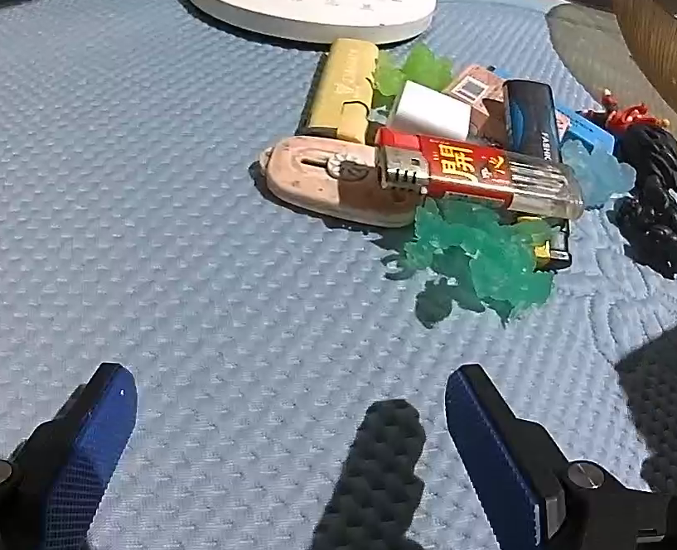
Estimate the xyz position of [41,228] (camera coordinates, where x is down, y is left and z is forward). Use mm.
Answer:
(-14, 97, 146)

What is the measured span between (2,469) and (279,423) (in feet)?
0.238

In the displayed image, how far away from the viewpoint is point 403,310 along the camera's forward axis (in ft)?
0.514

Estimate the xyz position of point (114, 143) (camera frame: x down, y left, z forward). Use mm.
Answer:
(-49, 85, 176)

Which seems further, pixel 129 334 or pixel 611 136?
pixel 611 136

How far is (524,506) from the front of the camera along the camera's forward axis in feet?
0.249

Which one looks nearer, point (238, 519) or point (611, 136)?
point (238, 519)

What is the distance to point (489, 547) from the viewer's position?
116 mm

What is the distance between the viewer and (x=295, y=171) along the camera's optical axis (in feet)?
0.563

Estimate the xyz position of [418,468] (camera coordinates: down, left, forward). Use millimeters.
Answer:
(51, -22, 127)

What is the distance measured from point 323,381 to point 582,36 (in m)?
0.356

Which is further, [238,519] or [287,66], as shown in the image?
[287,66]

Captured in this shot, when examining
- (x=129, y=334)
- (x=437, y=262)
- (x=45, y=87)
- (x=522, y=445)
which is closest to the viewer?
(x=522, y=445)

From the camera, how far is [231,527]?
0.358 feet

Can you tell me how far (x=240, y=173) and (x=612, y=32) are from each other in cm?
38.0

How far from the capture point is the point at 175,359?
0.432ft

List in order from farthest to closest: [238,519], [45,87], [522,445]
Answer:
1. [45,87]
2. [238,519]
3. [522,445]

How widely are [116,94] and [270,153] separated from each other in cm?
8.0

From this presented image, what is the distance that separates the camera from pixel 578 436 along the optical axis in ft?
0.459

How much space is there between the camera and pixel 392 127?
181 mm

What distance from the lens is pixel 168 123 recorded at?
0.617ft

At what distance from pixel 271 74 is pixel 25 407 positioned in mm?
177

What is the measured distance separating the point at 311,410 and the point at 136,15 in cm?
23.0
